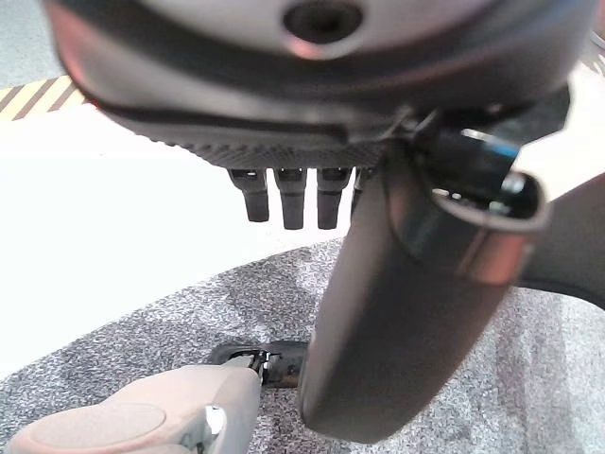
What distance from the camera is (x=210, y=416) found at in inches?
7.05

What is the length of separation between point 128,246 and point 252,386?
0.346m

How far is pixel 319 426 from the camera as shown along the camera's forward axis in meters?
0.085

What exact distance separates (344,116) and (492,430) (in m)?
0.637

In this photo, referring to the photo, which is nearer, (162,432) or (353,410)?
(353,410)

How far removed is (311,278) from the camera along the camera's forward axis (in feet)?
1.657

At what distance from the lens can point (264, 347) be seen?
0.435 m

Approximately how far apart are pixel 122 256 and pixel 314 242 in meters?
0.321

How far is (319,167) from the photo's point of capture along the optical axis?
0.081 meters

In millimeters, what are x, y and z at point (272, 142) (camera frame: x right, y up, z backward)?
(-10, 22, -64)

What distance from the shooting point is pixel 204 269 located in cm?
48.1

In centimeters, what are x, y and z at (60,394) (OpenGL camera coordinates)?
(-35.9, -21.9, -39.6)

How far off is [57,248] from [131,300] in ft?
0.495

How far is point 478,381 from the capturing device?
510 millimetres

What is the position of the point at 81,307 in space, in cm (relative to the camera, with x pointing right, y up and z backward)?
(-35.9, -10.6, -43.7)

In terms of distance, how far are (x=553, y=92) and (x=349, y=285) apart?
0.051 metres

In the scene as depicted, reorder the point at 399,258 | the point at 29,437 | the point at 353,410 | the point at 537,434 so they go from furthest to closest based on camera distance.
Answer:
the point at 537,434, the point at 29,437, the point at 353,410, the point at 399,258

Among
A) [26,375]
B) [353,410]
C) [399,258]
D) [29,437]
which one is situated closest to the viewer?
[399,258]

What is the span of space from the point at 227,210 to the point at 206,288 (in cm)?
14.5

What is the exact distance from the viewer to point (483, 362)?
0.522 metres

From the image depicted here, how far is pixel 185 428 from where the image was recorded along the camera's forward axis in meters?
0.160

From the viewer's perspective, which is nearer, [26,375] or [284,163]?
[284,163]

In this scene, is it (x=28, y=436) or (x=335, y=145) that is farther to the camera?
(x=28, y=436)
